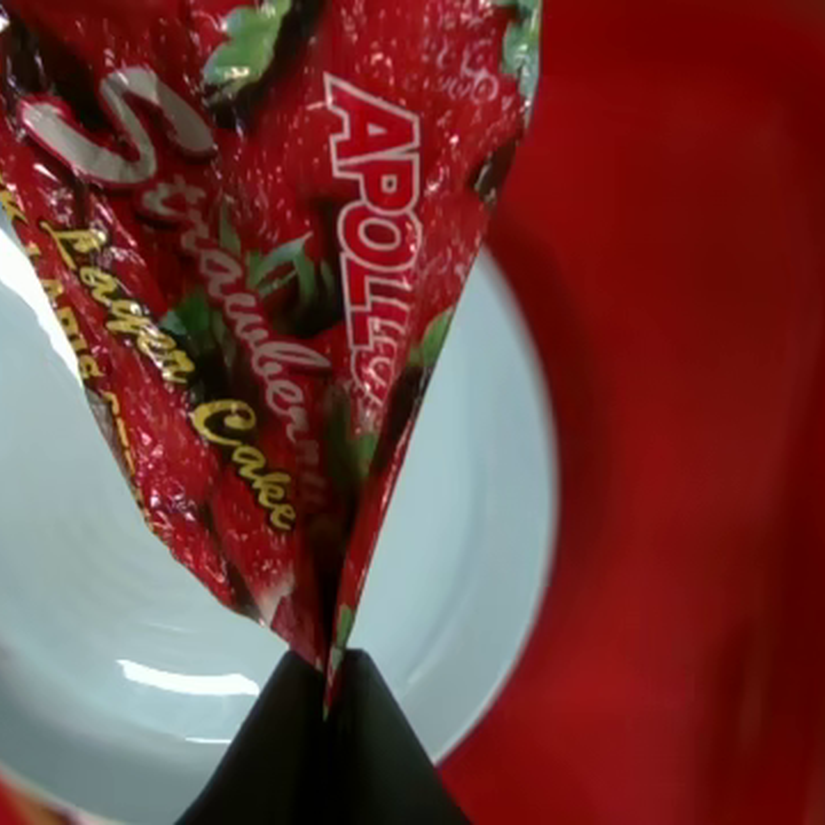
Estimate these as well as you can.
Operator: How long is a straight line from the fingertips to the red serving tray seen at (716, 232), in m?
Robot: roughly 0.129 m
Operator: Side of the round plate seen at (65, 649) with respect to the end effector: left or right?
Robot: Left.
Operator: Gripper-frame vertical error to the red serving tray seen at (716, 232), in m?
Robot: It's 0.040 m up.
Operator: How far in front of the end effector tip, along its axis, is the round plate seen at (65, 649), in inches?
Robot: It's 3.3 in.
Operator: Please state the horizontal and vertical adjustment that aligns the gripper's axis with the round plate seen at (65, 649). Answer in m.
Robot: Move 0.071 m left and 0.072 m down.
